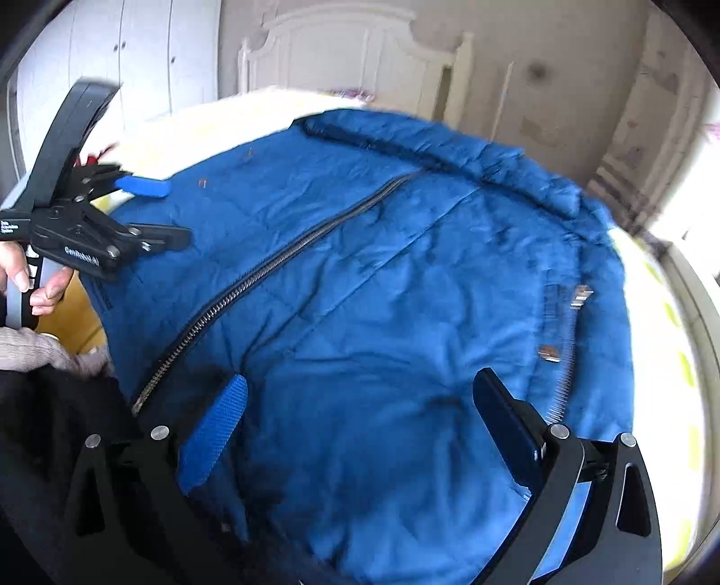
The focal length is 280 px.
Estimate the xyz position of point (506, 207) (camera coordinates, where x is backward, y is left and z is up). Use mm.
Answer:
(-269, -162, 101)

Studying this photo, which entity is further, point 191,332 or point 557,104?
point 557,104

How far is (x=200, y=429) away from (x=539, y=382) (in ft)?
0.531

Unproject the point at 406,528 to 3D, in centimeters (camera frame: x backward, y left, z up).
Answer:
(-7.7, -1.7, -8.7)

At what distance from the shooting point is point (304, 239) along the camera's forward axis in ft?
0.624

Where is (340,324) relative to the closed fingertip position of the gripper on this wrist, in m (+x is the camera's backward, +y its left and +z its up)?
(-0.009, 0.012, 0.023)

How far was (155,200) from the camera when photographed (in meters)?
0.227

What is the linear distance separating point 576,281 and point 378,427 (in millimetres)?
224

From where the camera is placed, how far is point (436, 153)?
32.2 centimetres

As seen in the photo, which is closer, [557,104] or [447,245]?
[447,245]

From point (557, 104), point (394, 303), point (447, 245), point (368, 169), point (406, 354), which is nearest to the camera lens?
point (406, 354)

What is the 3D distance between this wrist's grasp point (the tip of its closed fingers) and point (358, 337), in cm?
1.8

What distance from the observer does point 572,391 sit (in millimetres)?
123

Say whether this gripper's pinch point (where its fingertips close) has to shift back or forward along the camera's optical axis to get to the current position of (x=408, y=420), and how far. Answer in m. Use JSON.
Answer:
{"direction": "back", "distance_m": 0.020}

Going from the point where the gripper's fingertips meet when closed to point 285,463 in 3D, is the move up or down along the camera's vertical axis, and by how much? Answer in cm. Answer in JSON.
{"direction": "down", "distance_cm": 3.0}

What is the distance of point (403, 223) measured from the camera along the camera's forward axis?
0.721 feet

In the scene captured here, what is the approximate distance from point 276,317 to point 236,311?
2.5 centimetres

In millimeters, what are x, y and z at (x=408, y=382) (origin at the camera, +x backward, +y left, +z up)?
(-121, -21, -38)

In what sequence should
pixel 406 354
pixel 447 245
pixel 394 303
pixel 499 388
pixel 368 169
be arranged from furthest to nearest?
1. pixel 368 169
2. pixel 447 245
3. pixel 394 303
4. pixel 406 354
5. pixel 499 388

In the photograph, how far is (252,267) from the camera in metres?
0.166

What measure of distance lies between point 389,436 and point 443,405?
0.097 feet

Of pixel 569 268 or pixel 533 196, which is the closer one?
pixel 569 268

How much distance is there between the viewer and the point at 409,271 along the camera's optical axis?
0.177m

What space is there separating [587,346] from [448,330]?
11.4 cm

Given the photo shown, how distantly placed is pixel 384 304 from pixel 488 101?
4.067 feet

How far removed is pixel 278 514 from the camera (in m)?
0.080

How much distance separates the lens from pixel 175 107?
130.4 cm
